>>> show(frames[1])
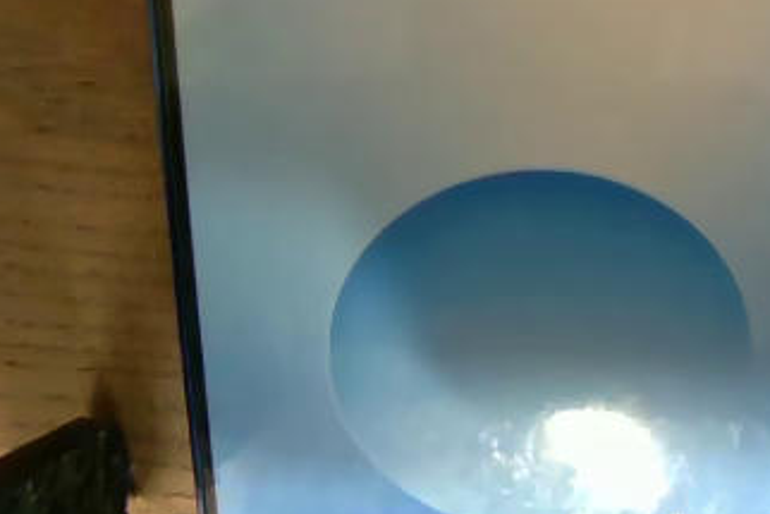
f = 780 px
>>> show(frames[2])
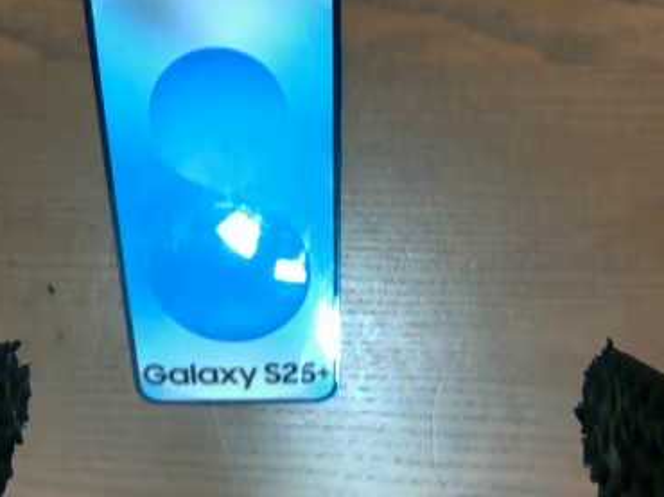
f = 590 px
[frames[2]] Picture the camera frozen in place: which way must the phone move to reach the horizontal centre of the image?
right
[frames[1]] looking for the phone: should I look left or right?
right
